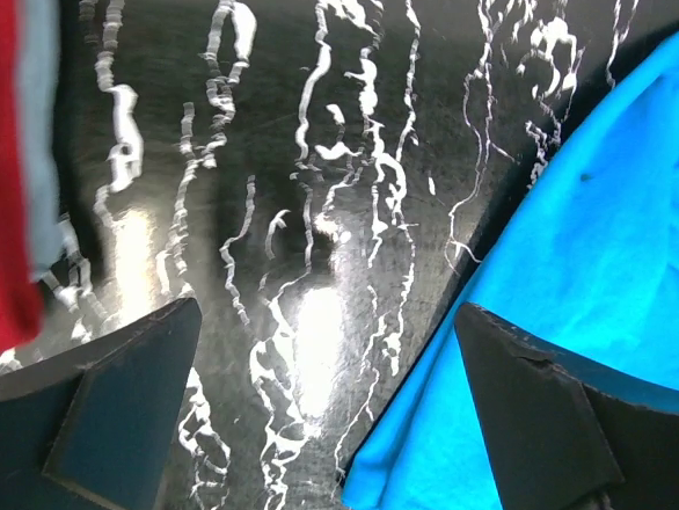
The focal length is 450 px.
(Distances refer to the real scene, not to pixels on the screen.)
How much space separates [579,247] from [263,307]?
0.603ft

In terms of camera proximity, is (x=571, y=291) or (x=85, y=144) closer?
(x=85, y=144)

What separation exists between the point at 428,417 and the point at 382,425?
29 millimetres

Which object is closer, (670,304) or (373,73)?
(373,73)

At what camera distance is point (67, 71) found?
0.22m

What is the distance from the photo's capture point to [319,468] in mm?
276

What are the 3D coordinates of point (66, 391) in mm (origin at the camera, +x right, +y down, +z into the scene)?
(-47, 24, 77)

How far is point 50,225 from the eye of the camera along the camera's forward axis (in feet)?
0.67

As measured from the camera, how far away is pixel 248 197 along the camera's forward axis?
9.64 inches

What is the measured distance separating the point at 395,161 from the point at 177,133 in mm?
119

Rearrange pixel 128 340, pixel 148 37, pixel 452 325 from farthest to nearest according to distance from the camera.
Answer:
1. pixel 452 325
2. pixel 148 37
3. pixel 128 340

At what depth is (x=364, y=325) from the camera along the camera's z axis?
26.9 centimetres

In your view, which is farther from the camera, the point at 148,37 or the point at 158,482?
the point at 148,37

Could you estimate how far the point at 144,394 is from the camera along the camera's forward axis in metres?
0.11

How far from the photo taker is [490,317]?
0.13 meters

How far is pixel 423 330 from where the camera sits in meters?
0.28

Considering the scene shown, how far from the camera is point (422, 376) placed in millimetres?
275

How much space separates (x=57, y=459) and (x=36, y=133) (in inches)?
6.79

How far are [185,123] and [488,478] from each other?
273 millimetres

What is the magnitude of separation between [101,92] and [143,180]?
47 mm

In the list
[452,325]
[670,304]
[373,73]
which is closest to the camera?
[373,73]

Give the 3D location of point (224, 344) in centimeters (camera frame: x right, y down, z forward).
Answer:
(-6.5, 5.1, 25.3)

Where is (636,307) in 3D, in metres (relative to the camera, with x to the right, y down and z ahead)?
(0.176, 0.031, 0.266)
